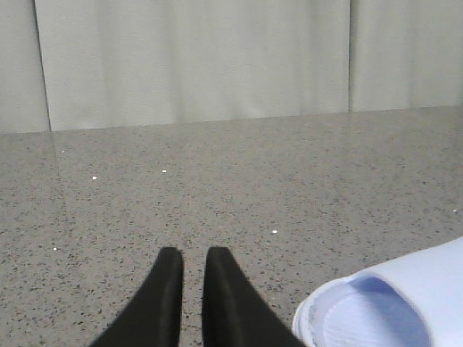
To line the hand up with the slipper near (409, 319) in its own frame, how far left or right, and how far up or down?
Right 109 mm, then down 84 mm
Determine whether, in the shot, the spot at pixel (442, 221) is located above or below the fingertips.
Above
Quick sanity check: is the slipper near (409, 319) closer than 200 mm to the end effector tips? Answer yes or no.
Yes
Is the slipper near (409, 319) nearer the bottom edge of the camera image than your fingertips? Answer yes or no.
Yes
